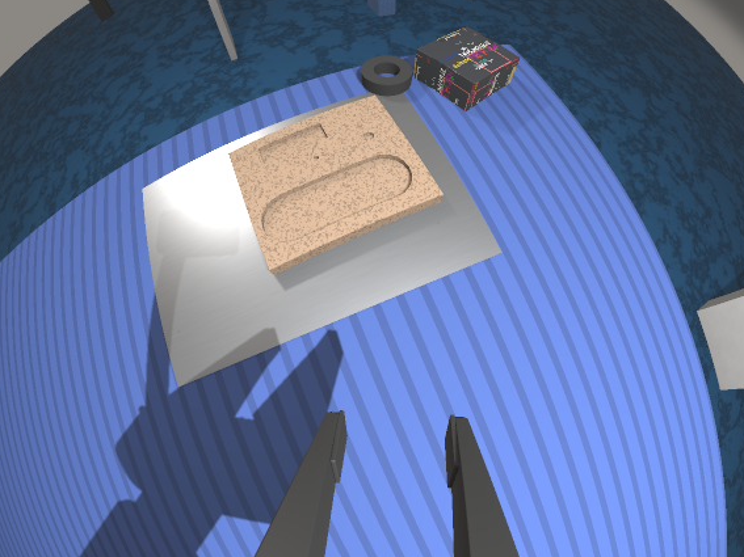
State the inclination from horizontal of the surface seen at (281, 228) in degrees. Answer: 0 degrees.
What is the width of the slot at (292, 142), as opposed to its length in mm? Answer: 25 mm.
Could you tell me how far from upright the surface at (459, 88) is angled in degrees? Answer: 0 degrees.
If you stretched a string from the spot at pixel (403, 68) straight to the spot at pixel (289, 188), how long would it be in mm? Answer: 214 mm.
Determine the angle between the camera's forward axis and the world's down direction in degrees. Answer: 17 degrees.
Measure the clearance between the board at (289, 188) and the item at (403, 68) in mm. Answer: 17 mm.
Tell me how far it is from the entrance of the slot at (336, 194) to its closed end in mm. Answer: 7 mm.
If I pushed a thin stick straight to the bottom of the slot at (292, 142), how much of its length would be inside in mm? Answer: 6 mm.
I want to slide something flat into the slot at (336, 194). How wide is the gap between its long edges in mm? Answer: 54 mm.
